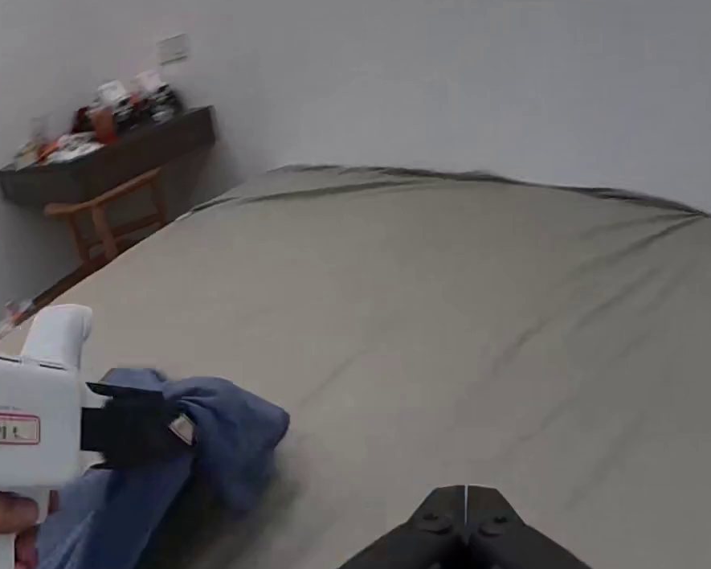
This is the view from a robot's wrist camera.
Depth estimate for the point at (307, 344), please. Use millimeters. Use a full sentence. The point at (307, 344) appears at a camera distance of 698 mm.
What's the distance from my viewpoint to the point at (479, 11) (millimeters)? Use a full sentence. The picture puts the point at (479, 11) at a depth of 1071 mm.
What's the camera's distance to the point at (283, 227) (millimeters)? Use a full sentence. From the viewpoint of this photo, the point at (283, 227) is 1119 mm away.
